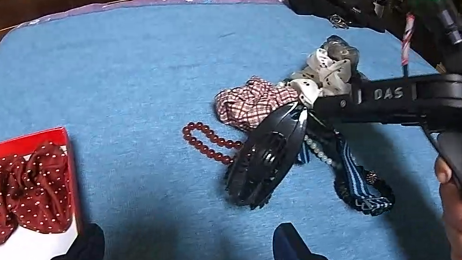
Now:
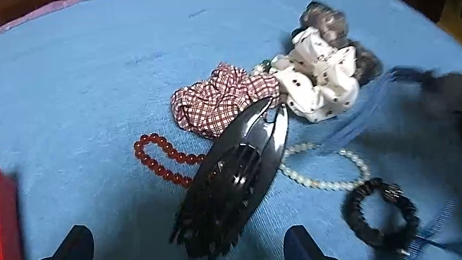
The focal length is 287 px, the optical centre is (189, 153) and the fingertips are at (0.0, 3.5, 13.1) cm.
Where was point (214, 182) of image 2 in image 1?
[250, 159]
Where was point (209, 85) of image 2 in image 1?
[246, 90]
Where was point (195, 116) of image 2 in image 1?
[237, 110]
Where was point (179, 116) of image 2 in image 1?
[222, 111]
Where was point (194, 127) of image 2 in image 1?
[234, 120]
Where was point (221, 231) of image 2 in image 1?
[253, 198]
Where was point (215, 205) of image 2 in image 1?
[250, 177]
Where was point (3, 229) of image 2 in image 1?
[72, 178]
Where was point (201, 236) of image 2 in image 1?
[238, 199]
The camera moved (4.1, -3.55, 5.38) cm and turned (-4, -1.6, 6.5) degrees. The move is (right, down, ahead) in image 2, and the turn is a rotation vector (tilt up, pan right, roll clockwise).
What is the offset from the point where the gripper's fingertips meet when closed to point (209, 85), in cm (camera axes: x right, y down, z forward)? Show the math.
Same point in image 1: (246, 90)
Lens distortion: small
With the camera's turn undone = (246, 90) rotated by (4, 1.6, -6.5) degrees = (247, 62)
Shift in x = 247 - 209 = 38 px
Pixels from centre = 247 - 189 = 58 px
Depth = (focal length · move right - pixels from centre · move ahead) / shift = (287 · 4.1 - 58 · 5.38) / 38 = (1176.7 - 312.04) / 38 = 864.66 / 38 = 22.8 cm
Right of the camera = (x - centre x) · depth / focal length = (209 - 189) · 22.8 / 287 = 1.6 cm
Down from the camera = (y - centre y) · depth / focal length = (85 - 153) · 22.8 / 287 = -5.4 cm
Offset = (right, down, depth) - fingertips = (1.6, -5.4, 22.8) - (0.0, 3.5, 13.1) = (1.6, -8.9, 9.7) cm
Is that point where the fingertips would close? no
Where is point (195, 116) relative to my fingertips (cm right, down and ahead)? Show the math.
Same point in image 1: (237, 110)
Lens distortion: small
With the camera's turn undone = (237, 110) rotated by (4, 1.6, -6.5) degrees = (240, 83)
Shift in x = 240 - 195 = 45 px
Pixels from centre = 240 - 189 = 51 px
Depth = (focal length · move right - pixels from centre · move ahead) / shift = (287 · 4.1 - 51 · 5.38) / 45 = (1176.7 - 274.38) / 45 = 902.32 / 45 = 20.1 cm
Right of the camera = (x - centre x) · depth / focal length = (195 - 189) · 20.1 / 287 = 0.4 cm
Down from the camera = (y - centre y) · depth / focal length = (116 - 153) · 20.1 / 287 = -2.6 cm
Offset = (right, down, depth) - fingertips = (0.4, -2.6, 20.1) - (0.0, 3.5, 13.1) = (0.4, -6.1, 7.0) cm
Is that point where the fingertips would close? no
